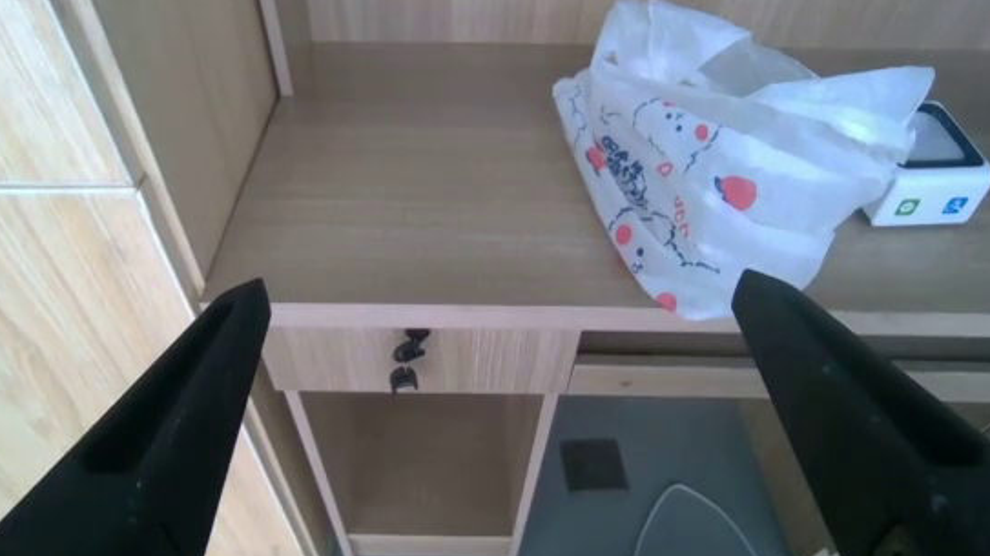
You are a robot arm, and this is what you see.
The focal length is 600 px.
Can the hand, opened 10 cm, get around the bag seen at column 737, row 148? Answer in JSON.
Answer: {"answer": false}
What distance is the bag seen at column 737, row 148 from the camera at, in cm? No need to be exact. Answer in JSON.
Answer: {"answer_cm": 39}
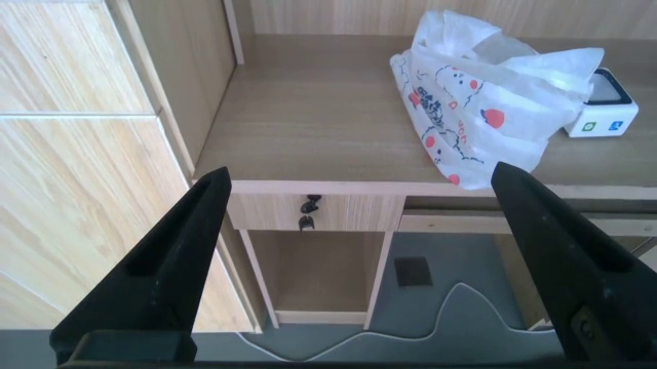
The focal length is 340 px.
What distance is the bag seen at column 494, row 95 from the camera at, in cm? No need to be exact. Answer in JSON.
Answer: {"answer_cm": 39}
